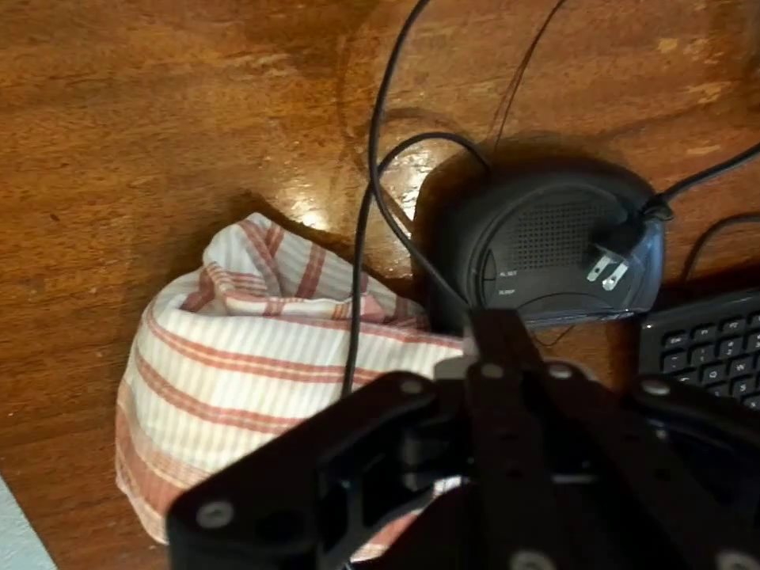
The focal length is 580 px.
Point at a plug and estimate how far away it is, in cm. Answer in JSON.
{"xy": [620, 242], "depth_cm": 29.2}
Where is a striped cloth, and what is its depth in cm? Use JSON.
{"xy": [240, 343], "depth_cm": 27.7}
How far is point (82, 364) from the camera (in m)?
0.360
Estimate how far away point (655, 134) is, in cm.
33.9
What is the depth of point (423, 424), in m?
0.118
